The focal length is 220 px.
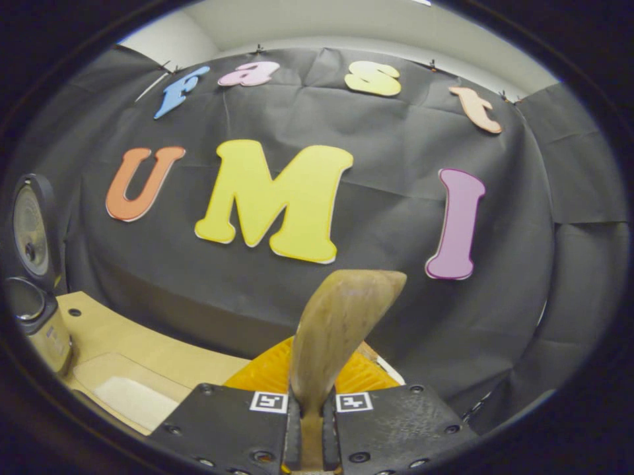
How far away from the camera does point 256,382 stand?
0.226 feet

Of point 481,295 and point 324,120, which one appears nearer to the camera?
point 481,295

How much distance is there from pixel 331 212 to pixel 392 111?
1.434 ft

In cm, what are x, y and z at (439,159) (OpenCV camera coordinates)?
(32.2, -24.1, 47.4)

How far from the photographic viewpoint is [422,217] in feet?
1.480

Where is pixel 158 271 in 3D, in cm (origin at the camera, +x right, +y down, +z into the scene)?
(-43.9, 9.5, 47.6)

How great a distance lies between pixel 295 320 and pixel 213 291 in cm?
21.6

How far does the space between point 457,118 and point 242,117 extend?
69.2 cm

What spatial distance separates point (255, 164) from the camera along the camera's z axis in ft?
1.673

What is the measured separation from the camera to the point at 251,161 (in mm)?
512

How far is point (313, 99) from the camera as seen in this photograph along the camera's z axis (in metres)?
0.558

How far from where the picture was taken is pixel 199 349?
0.480 metres

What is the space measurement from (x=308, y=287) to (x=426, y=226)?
1.008ft

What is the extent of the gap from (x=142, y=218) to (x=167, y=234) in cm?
13.1

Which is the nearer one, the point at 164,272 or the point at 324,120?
the point at 164,272

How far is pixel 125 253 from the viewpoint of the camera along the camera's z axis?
1.575 ft

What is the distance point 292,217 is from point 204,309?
1.128 ft

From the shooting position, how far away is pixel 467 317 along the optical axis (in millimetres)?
448

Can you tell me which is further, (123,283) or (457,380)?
(123,283)

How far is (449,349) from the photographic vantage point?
450 millimetres

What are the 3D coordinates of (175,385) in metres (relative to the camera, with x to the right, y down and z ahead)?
(-0.308, 0.357, 0.281)
